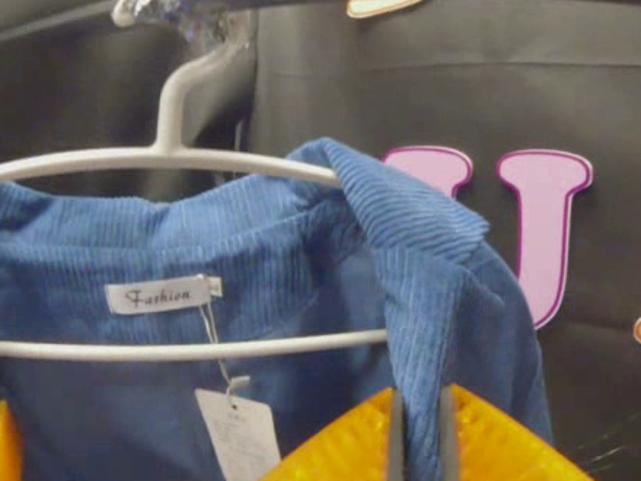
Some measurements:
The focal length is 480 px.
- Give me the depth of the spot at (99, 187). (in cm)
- 76.7 cm
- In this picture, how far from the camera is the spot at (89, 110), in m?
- 0.738 m
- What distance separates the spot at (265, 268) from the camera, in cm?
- 22.2 cm
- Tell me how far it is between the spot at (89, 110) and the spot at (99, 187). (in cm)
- 15.8 cm
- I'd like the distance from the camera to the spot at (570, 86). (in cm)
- 49.7 cm
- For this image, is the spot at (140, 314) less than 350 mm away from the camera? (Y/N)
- Y
